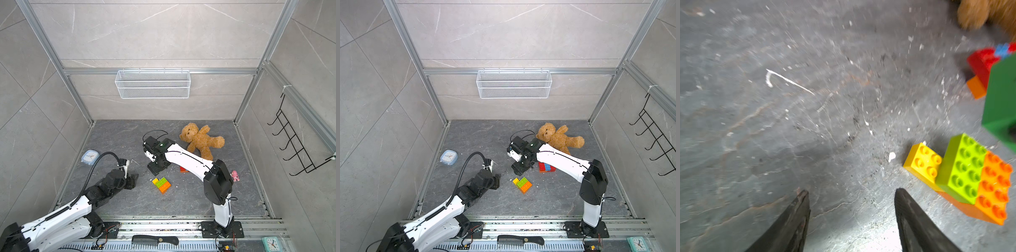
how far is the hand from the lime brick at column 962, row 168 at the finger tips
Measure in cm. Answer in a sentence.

The lime brick at column 962, row 168 is 13.1 centimetres away.

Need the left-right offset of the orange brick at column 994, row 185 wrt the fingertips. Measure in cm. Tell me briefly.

Just about 15.8 centimetres right.

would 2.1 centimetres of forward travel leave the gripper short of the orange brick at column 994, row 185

Yes.

